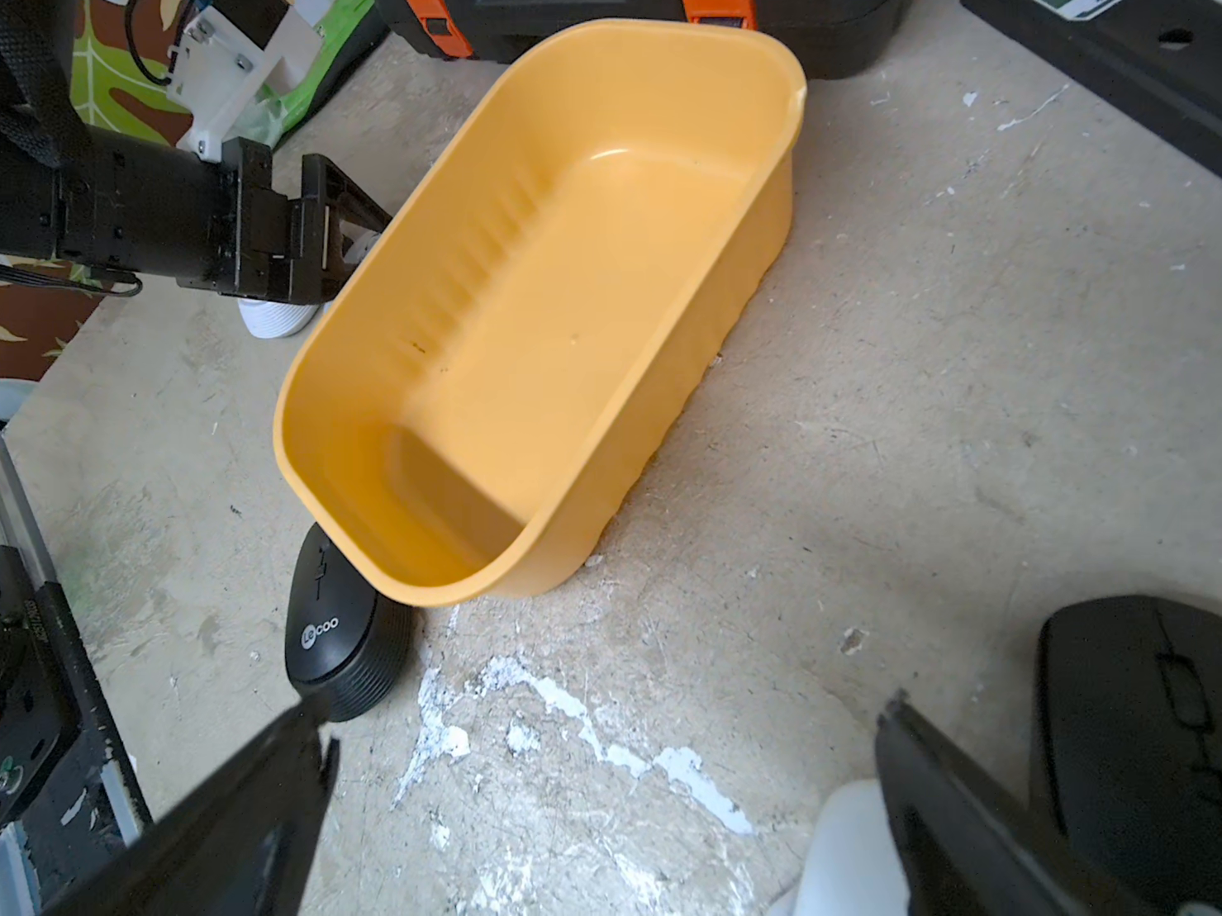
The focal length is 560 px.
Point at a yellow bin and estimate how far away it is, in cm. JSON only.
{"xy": [499, 367], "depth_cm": 29.7}
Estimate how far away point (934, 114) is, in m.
0.25
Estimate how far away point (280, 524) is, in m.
0.32
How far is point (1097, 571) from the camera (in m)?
0.17
